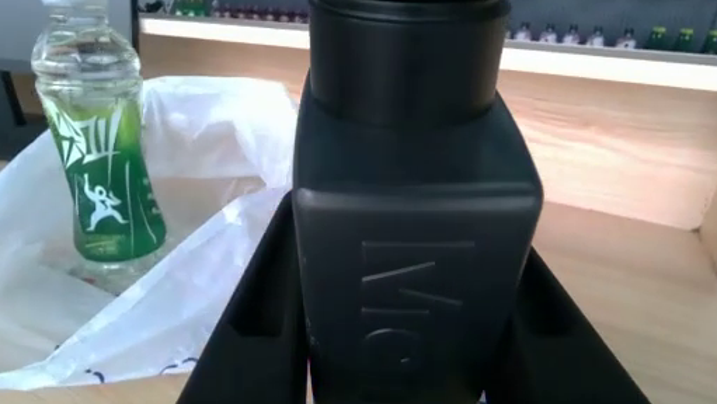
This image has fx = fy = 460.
### Distance from camera: which is greater, the spot at (490,365) or the spot at (42,211)? Reply in plain English.
Comparing the spot at (42,211) and the spot at (490,365), the more distant object is the spot at (42,211).

### If I'm looking through this camera, how far away is the spot at (243,115)? I need it in millimeters. Reply in plain English.
The spot at (243,115) lies at roughly 429 mm from the camera.

### In terms of depth, which comes first from the camera: the spot at (229,61) or the spot at (424,124)? Reply in plain English.
Measured from the camera, the closer of the spot at (229,61) and the spot at (424,124) is the spot at (424,124).

### Tell me the distance from the camera to the spot at (39,309). I need it in millimeters. Reply in plain English.
The spot at (39,309) is at a depth of 310 mm.

### Roughly how far is the spot at (479,241) from the spot at (490,365) in the actual scene? I need it in millimeters. Reply in plain English.
The distance from the spot at (479,241) to the spot at (490,365) is 33 mm.

### distance camera the spot at (479,241)
I need it in millimeters. Reply in plain English.
Seen from the camera, the spot at (479,241) lies at a depth of 67 mm.

### How far are the spot at (243,115) and the spot at (424,124) from each other? I need it in millimeters. Reply in plain English.
From the spot at (243,115) to the spot at (424,124) it is 382 mm.

